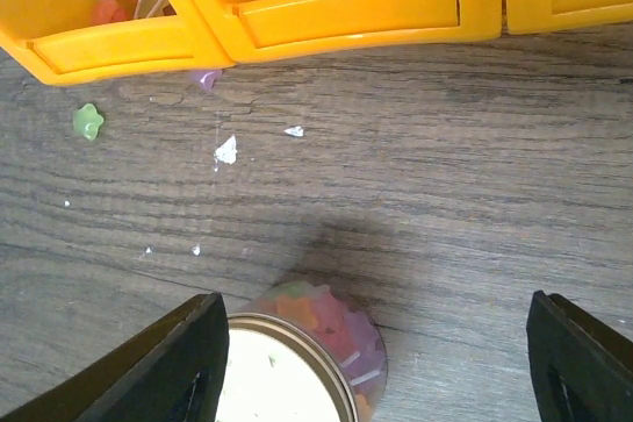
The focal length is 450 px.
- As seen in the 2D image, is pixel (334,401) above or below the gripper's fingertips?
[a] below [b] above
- [a]
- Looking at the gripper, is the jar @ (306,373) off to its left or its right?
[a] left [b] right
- [a]
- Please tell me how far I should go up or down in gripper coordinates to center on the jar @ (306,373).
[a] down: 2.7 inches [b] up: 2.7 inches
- [a]
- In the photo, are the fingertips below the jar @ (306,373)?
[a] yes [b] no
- [b]
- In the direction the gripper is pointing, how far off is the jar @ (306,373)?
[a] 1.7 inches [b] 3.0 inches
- [a]
